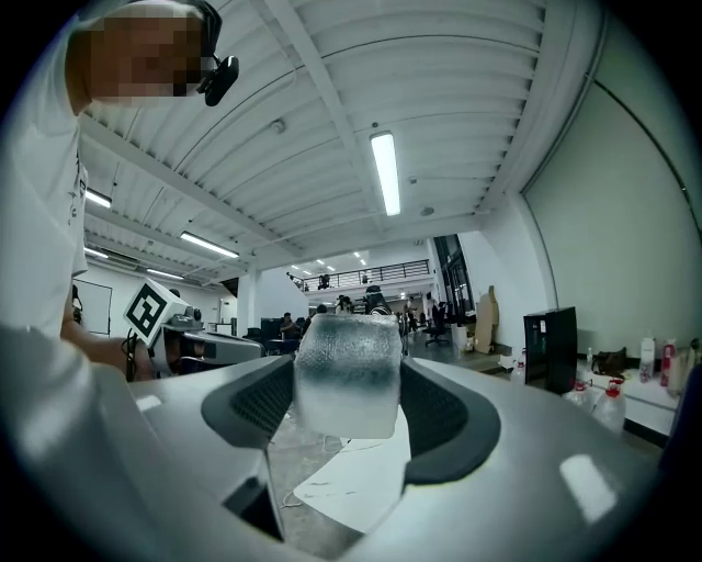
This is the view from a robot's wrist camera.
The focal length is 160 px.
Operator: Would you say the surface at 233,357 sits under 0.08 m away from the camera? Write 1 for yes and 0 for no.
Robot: 0
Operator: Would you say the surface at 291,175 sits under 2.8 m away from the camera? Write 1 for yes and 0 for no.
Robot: 1
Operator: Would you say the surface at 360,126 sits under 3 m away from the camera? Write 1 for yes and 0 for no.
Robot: 1
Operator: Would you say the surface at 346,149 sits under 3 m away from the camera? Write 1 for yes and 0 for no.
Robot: 1
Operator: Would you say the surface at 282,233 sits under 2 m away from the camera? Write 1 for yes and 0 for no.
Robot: 0
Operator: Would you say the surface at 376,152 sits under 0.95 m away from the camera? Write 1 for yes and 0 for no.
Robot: 0
